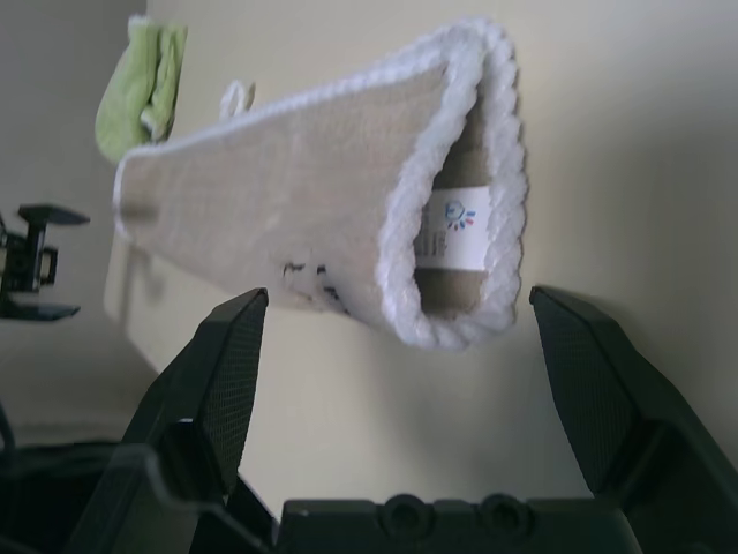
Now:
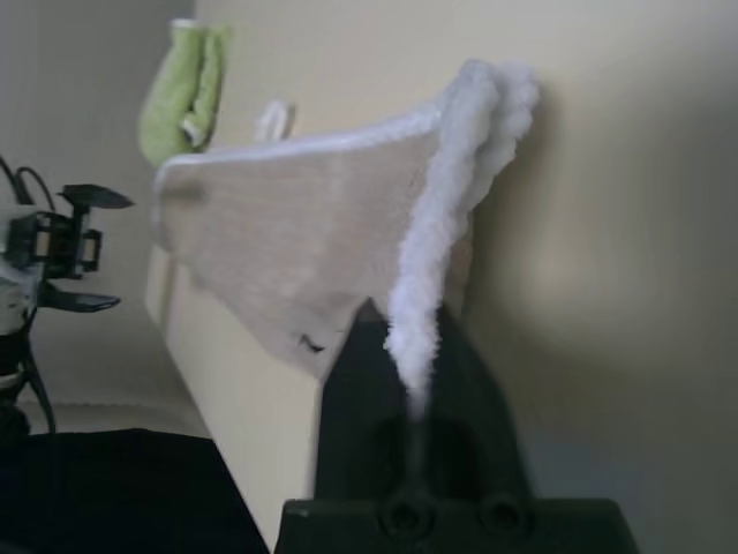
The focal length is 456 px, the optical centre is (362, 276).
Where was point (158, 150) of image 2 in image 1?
[116, 145]
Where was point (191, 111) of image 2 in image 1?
[150, 104]
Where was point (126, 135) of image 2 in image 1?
[78, 140]
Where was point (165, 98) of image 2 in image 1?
[122, 93]
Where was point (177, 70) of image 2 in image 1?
[133, 66]
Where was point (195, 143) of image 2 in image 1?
[154, 136]
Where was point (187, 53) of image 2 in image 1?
[143, 49]
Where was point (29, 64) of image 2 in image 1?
out of view
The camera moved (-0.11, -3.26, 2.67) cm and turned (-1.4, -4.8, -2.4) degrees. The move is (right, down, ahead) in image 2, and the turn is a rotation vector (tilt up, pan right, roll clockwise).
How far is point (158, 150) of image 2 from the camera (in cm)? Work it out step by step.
Same point in image 1: (116, 145)
Lens distortion: small
With the camera's turn undone = (116, 145) rotated by (1.4, 4.8, 2.4) degrees = (167, 129)
Disparity in y = 129 − 150 = -21 px
Pixels from centre = 129 − 276 = -147 px
Depth = (focal length × move down − pixels from centre × move ahead) / disparity = (456 × (-3.26) − (-147) × 2.67) / (-21) = (-1486.56 − (-392.49)) / (-21) = -1094.07 / (-21) = 52.1 cm
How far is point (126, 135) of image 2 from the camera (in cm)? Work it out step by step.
Same point in image 1: (78, 140)
Lens distortion: small
With the camera's turn undone = (78, 140) rotated by (1.4, 4.8, 2.4) degrees = (132, 124)
Disparity in y = 124 − 135 = -11 px
Pixels from centre = 124 − 276 = -152 px
Depth = (focal length × move down − pixels from centre × move ahead) / disparity = (456 × (-3.26) − (-152) × 2.67) / (-11) = (-1486.56 − (-405.84)) / (-11) = -1080.72 / (-11) = 98.2 cm
